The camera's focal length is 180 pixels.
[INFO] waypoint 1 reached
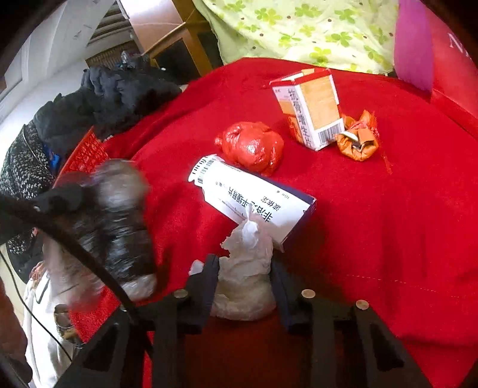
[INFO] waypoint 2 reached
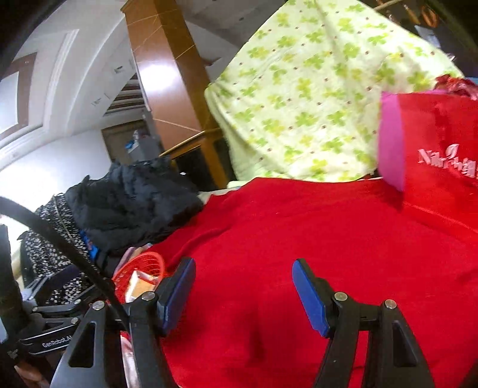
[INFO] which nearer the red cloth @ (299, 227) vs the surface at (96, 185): red cloth @ (299, 227)
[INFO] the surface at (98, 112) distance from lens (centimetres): 265.8
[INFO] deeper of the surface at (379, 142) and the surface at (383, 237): surface at (379, 142)
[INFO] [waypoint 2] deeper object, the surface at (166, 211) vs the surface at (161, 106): surface at (161, 106)
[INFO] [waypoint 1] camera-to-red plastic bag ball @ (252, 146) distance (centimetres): 15.6
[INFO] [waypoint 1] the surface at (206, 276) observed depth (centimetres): 9.4
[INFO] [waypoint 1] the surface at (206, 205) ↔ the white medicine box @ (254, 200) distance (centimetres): 6.9
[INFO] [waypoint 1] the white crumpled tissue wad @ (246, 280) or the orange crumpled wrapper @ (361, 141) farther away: orange crumpled wrapper
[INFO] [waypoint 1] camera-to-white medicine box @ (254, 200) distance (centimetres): 13.9
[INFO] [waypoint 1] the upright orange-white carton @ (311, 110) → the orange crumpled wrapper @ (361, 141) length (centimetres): 5.5
